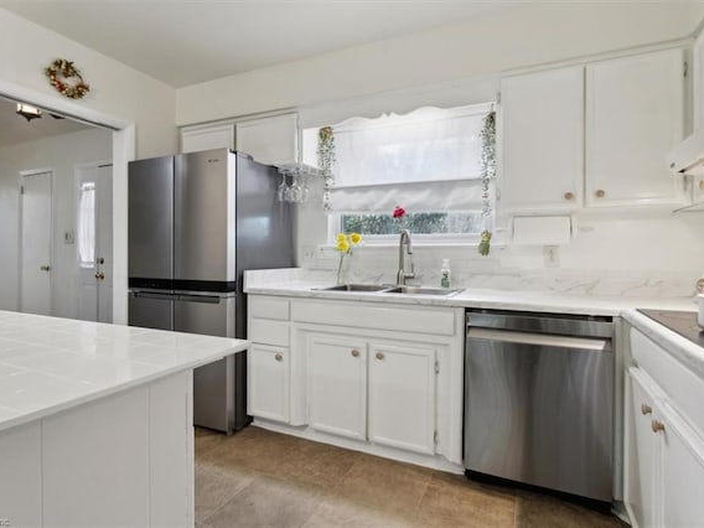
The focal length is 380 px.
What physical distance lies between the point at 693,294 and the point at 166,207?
10.3ft

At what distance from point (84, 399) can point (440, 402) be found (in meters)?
1.61

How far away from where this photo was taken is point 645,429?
51.1 inches

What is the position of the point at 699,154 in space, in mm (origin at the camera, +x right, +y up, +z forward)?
(1039, 327, 1099)

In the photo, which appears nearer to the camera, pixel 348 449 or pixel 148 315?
pixel 348 449

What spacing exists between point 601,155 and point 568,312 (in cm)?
89

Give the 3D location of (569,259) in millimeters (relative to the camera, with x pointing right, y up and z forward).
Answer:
(1267, 25, 2163)

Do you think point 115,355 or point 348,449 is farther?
point 348,449

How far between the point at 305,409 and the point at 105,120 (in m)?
2.48

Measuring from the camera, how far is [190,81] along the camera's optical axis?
3164 mm

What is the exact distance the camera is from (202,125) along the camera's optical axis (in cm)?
322

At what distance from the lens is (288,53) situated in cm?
270

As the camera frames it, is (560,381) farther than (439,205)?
No

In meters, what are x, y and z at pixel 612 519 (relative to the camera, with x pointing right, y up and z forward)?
(1.11, -1.09, 1.57)

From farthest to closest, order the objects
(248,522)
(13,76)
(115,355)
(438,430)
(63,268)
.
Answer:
1. (63,268)
2. (13,76)
3. (438,430)
4. (248,522)
5. (115,355)

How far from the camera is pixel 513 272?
7.49 ft

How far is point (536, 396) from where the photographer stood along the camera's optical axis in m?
1.68

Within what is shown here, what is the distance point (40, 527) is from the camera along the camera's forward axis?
0.70m

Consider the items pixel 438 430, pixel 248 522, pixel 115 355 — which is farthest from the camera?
pixel 438 430

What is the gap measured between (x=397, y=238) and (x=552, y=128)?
1178 millimetres

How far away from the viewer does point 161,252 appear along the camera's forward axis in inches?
104

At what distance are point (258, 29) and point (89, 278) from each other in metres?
3.29

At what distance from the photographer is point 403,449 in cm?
201
